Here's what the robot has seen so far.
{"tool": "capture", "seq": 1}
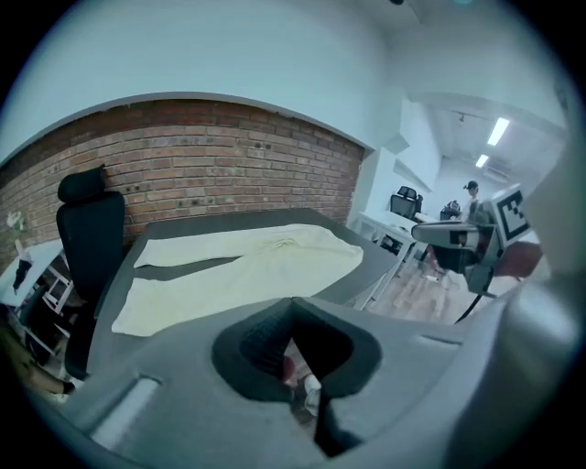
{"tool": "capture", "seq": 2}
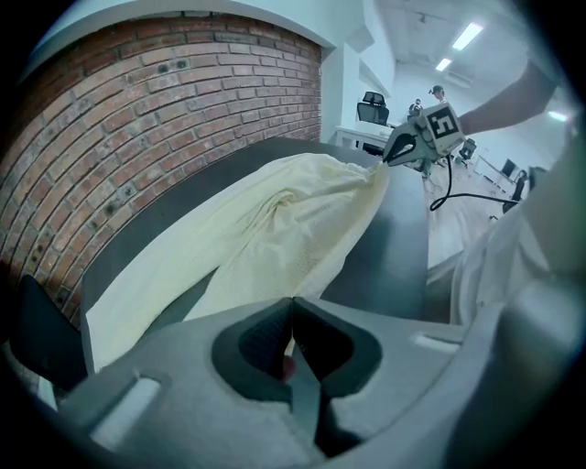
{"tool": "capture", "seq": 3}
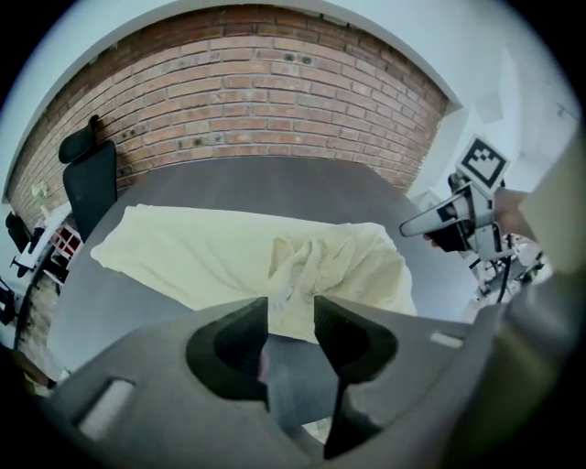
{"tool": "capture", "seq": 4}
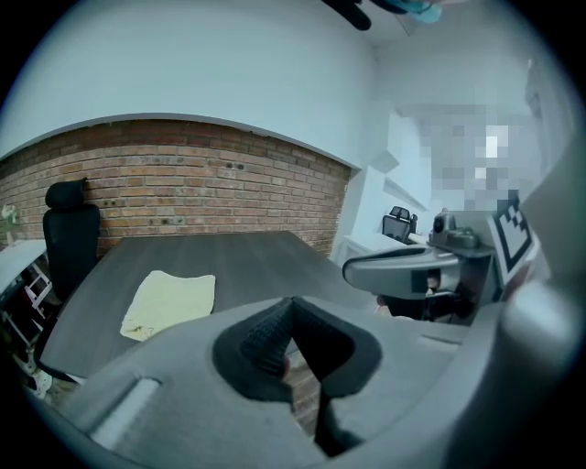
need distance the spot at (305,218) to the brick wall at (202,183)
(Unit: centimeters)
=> 84.0
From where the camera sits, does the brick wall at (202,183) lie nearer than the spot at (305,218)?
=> yes
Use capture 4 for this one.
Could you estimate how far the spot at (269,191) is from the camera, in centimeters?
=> 96.0
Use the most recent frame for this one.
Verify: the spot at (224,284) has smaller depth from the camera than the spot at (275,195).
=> yes
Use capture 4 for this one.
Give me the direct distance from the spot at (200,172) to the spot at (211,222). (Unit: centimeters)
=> 31.3
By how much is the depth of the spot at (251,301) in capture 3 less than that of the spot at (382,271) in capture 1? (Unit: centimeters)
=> 43.2
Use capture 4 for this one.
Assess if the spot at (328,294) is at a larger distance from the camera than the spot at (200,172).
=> no
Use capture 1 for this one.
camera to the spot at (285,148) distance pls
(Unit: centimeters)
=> 88.4
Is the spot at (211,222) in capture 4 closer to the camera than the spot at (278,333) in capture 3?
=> no
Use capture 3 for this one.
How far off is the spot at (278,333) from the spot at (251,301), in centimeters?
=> 10.9
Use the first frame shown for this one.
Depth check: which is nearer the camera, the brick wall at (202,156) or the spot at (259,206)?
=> brick wall at (202,156)
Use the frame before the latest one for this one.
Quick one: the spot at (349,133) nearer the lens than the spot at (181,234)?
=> no
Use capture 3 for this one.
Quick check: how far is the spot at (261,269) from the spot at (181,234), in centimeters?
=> 18.4
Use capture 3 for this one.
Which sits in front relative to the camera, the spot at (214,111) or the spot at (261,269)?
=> spot at (261,269)
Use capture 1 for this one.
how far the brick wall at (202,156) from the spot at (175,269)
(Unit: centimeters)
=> 62.9
